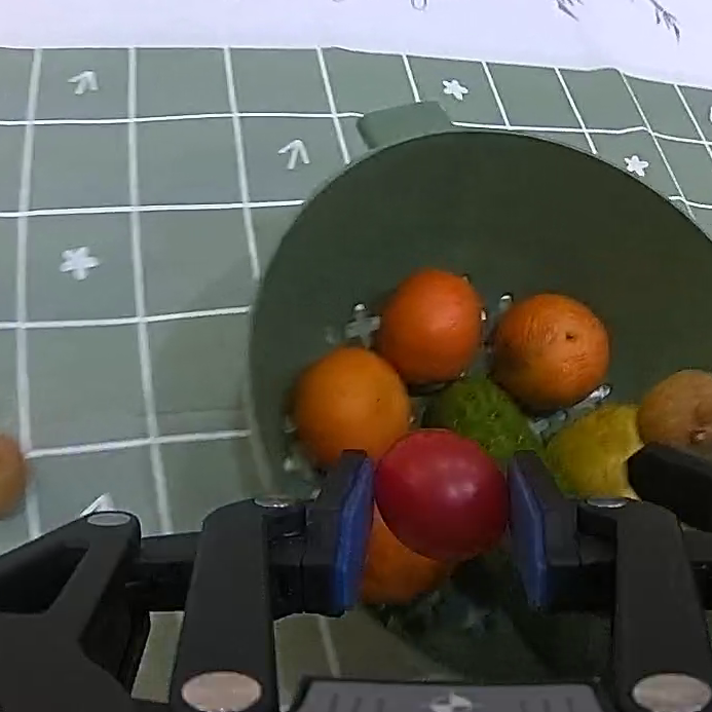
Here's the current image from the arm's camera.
the yellow fruit at (688,410) z distance from camera:
18 centimeters
the red cherry tomato real width:
2 centimeters
the red cherry tomato distance from lens:
14 centimeters
